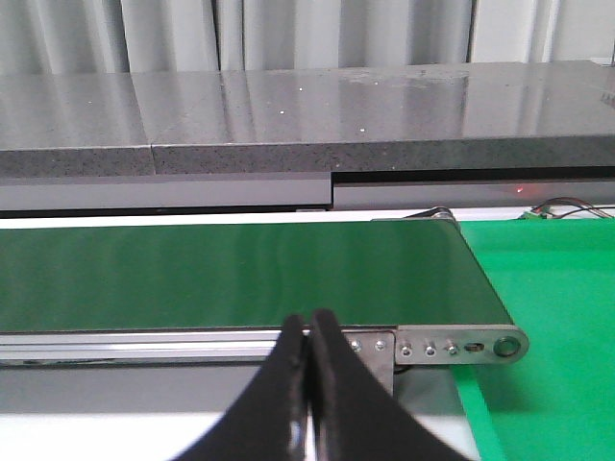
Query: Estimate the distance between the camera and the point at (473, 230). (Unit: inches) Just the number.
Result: 19.2
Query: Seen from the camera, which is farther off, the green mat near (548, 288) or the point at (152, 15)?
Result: point at (152, 15)
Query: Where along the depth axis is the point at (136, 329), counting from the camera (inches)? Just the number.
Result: 12.0
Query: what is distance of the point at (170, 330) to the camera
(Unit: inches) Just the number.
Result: 12.0
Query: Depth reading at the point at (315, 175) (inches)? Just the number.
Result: 23.3
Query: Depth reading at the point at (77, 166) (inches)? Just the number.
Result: 22.9
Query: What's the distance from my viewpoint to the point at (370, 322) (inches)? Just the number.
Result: 11.8
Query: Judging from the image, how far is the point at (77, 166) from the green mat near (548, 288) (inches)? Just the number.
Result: 21.3
